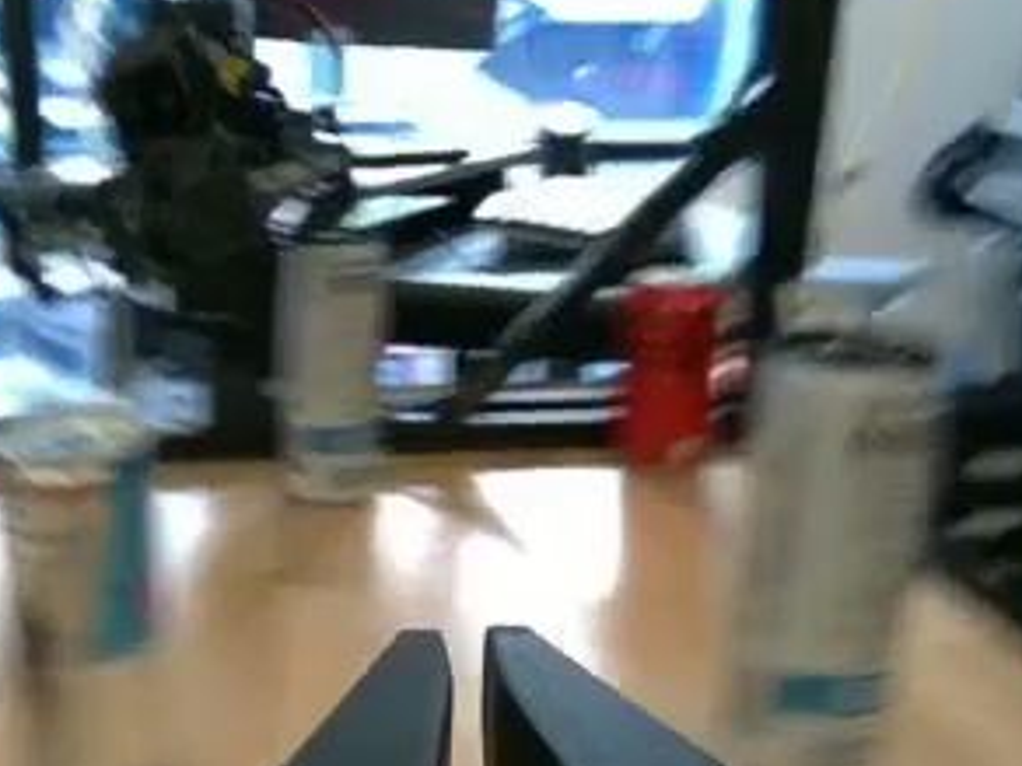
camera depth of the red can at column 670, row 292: 695 millimetres
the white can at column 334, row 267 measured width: 58 millimetres
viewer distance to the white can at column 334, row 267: 634 millimetres
